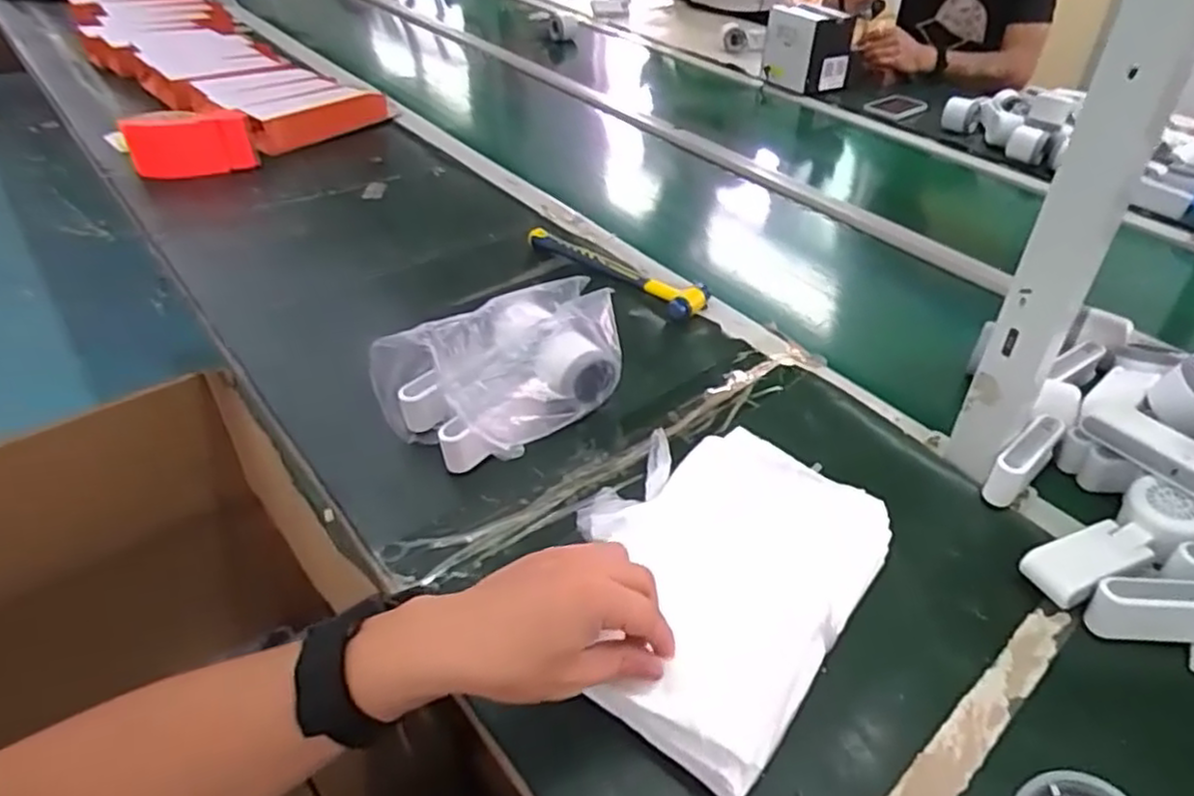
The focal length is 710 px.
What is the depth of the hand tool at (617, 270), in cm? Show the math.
Edge pixels: (529, 241), (706, 308)
Physical span across the line of sight ≈ 21.8 cm
Span in pixels = √((706 − 529)² + (308 − 241)²) = 189 px
Distance from the camera = focal length × physical span ÷ span in pixels = 710 × 21.8 ÷ 189 = 81.9 cm
